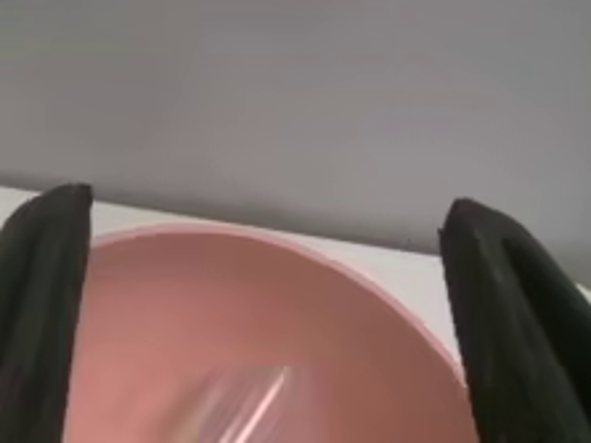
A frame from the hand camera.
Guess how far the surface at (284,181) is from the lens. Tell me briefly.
About 12.7 inches.
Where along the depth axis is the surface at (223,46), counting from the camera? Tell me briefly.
10.6 inches, roughly.
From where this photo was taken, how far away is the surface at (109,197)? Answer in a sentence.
I'd say 13.0 inches.
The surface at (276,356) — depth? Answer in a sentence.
That's 10.3 inches.
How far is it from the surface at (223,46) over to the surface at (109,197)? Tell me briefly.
Estimated: 3.6 inches.
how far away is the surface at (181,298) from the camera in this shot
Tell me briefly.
Looks like 9.9 inches.
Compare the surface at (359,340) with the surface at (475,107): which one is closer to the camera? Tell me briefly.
Going with the surface at (359,340).
